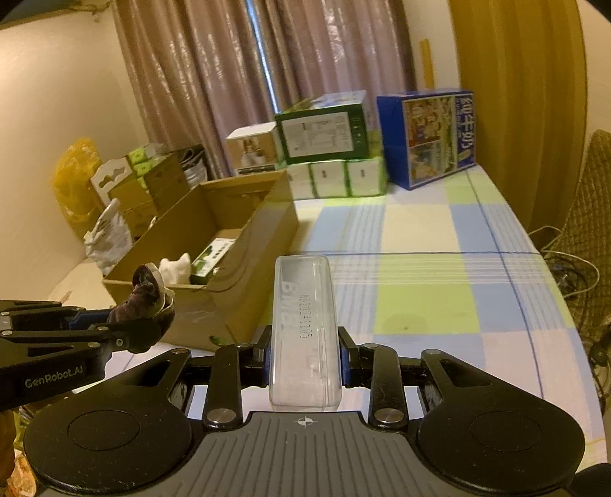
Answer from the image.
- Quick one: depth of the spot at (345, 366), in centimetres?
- Looks like 9.8 cm.
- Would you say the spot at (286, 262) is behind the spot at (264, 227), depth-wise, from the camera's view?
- No
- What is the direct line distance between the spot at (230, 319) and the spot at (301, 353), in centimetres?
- The distance is about 25.5 cm.
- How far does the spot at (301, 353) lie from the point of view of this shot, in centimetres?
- Roughly 10.7 cm from the viewpoint.
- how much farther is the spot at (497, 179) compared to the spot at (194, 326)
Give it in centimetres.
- Around 39.7 cm, I think.
